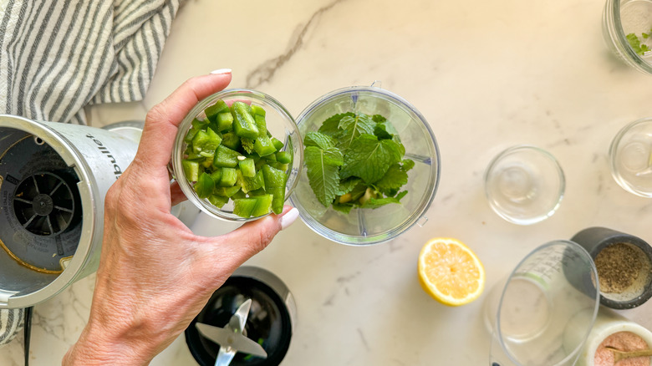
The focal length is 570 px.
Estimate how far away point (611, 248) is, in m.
0.416
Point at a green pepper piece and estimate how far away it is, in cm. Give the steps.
Position in the image: (243, 121)
Edge pixels: (235, 102), (252, 139)
Size in the image = √((252 − 235)² + (139 − 102)²) = 41 px
Actual size ≈ 2.2 cm
Depth = focal length × actual size ÷ size in the image = 570 × 2.2 ÷ 41 = 30.6 cm
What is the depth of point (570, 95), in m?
0.439
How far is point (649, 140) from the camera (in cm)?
44.5
